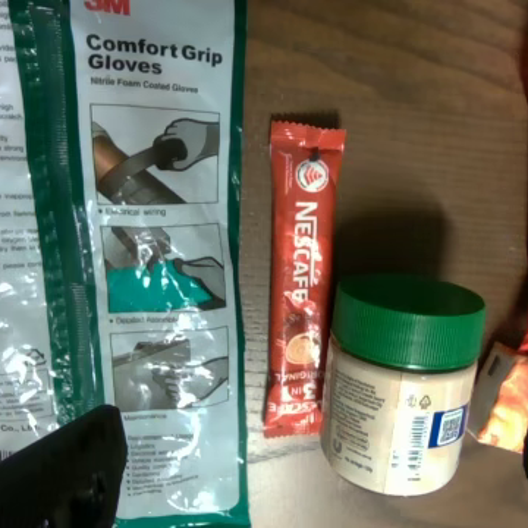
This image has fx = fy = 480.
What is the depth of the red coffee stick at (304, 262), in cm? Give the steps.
True size: about 15.7 cm
Opposite edges: (301, 435), (307, 123)
Apparent size = sqrt((307 - 301)^2 + (435 - 123)^2) = 312 px
Distance from the camera = focal length * true size / apparent size = 480 * 15.7 / 312 = 24.2 cm
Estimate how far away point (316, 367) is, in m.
0.236
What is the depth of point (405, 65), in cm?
22.0
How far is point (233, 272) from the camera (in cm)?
21.9
